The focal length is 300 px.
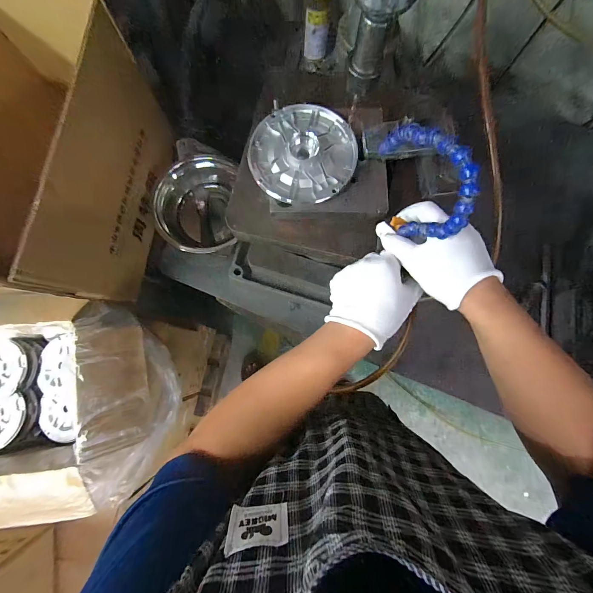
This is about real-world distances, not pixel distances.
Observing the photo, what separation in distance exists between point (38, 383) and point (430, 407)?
135.9 cm

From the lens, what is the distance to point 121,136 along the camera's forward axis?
0.55 m

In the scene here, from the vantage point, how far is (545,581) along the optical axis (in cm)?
17.7

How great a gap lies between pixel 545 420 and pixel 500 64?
1.03m

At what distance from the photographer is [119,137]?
54.2 cm

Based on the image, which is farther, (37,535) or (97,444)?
(37,535)

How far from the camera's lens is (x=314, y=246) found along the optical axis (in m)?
0.41

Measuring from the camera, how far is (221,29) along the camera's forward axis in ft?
2.25

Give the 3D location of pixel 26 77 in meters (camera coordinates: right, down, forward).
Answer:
(-0.515, -0.417, 0.580)

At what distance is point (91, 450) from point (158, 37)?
80.7 cm

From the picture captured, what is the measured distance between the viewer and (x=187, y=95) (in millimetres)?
697

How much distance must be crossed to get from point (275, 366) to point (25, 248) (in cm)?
37.7

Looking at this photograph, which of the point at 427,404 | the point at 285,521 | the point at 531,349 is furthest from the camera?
the point at 427,404

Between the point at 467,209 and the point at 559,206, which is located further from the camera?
the point at 559,206

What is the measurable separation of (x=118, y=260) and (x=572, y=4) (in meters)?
1.17

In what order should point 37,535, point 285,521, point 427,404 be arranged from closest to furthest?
point 285,521 < point 37,535 < point 427,404

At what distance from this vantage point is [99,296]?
0.58 metres

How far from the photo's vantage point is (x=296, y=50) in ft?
2.58

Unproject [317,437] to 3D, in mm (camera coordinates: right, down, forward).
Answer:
(23, 152, 328)

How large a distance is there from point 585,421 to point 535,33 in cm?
98.9

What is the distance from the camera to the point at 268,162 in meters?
0.39

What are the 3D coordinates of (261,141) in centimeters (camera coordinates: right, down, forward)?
(-4.5, -20.2, 39.7)

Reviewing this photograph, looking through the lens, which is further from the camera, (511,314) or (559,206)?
(559,206)
